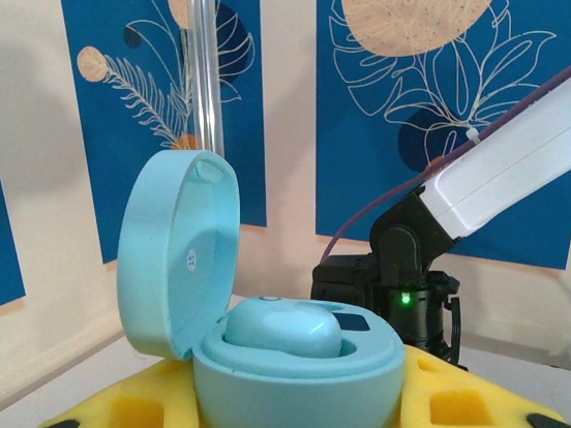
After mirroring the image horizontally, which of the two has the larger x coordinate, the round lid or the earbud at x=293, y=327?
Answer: the round lid
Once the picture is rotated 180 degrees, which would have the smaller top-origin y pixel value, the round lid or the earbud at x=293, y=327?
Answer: the earbud
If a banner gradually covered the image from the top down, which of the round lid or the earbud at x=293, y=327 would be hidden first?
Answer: the round lid
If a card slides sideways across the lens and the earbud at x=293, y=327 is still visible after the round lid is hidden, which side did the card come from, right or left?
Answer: left
